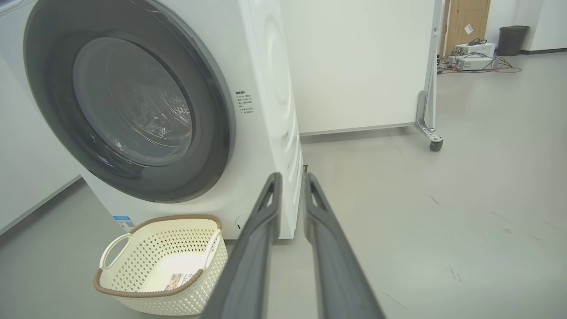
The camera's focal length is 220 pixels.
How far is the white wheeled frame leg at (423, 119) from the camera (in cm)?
100.6
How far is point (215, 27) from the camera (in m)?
0.371
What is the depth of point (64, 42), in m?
0.412
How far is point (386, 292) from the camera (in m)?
0.509
